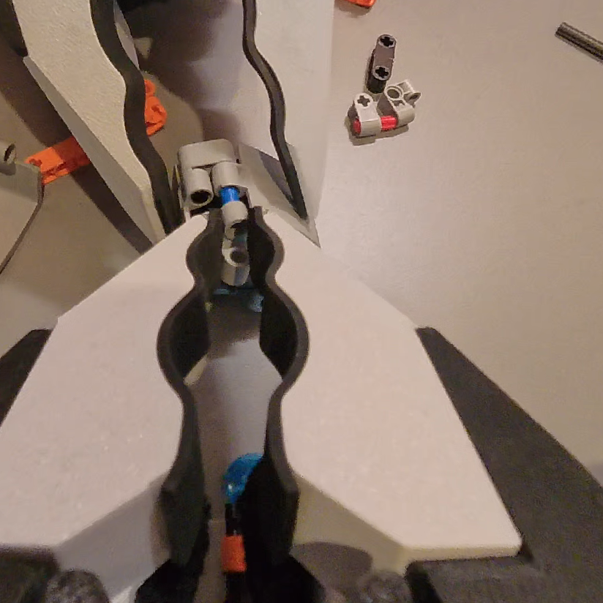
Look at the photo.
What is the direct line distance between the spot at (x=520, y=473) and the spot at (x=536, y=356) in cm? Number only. 13.5
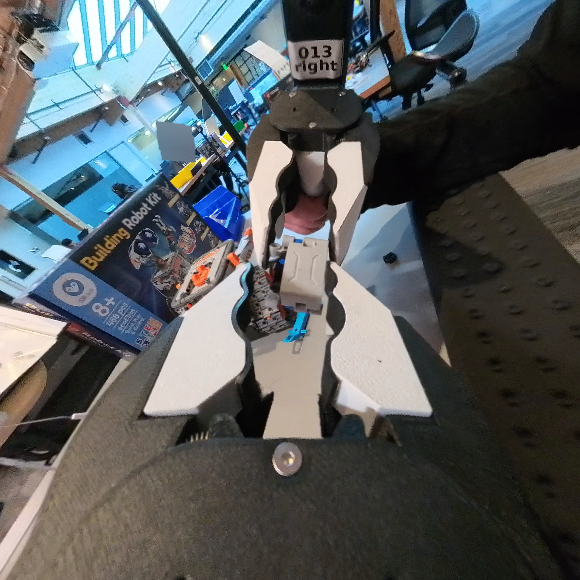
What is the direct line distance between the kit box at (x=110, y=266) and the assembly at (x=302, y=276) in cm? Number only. 35.5
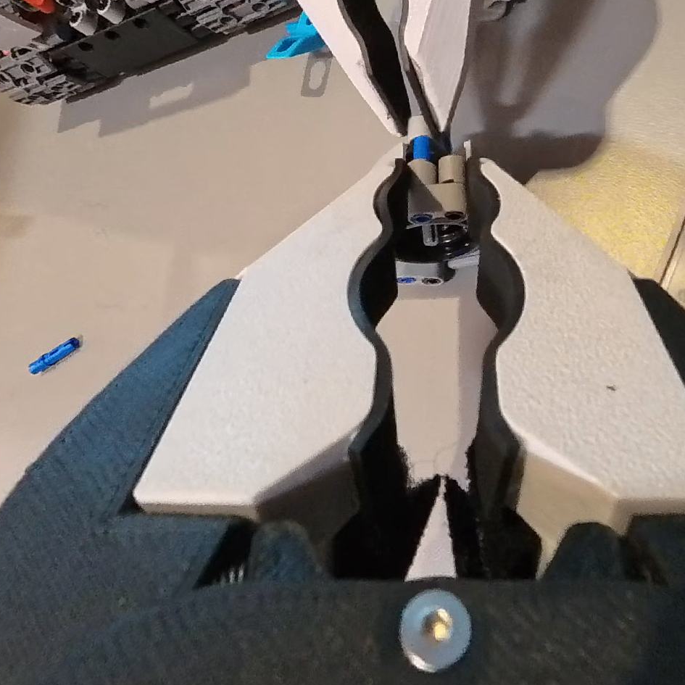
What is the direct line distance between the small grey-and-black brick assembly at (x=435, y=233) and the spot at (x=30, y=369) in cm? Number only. 20.3
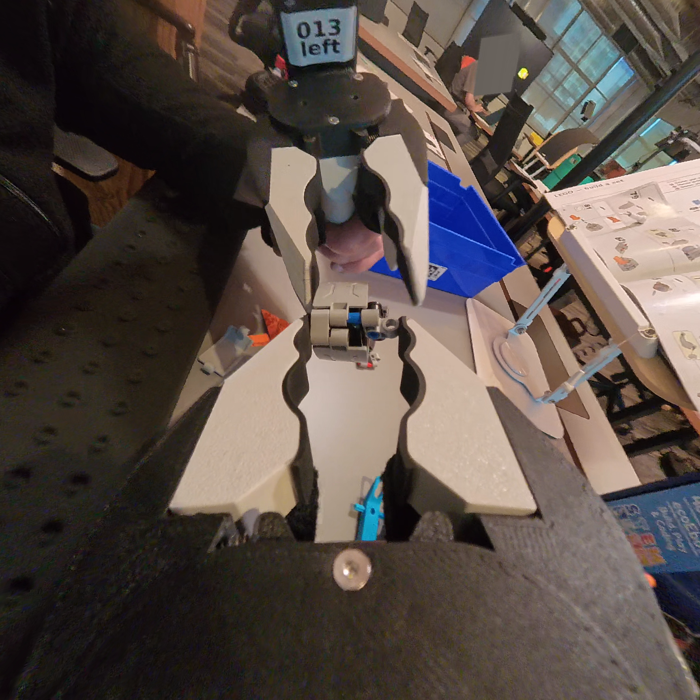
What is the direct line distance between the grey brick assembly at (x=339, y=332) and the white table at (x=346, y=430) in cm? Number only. 17.1
